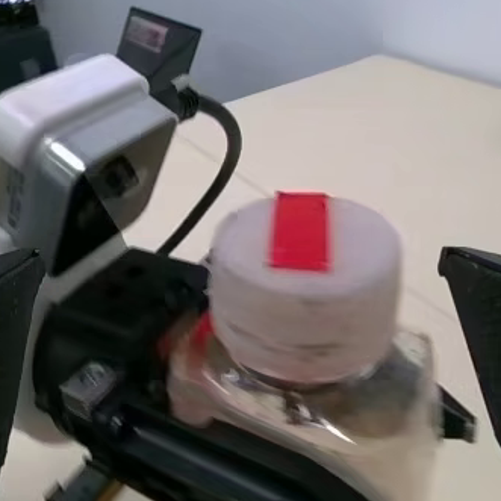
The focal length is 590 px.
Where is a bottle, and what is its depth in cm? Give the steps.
Location: (301, 360)
Endpoints: (293, 448), (378, 213)
Apparent size = sqrt((378 - 293)^2 + (448 - 213)^2) = 250 px
Physical size ≈ 5.0 cm
Depth = focal length * physical size / apparent size = 590 * 5.0 / 250 = 11.8 cm
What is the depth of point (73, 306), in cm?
16.0
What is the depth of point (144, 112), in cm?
14.4
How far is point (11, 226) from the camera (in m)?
0.14
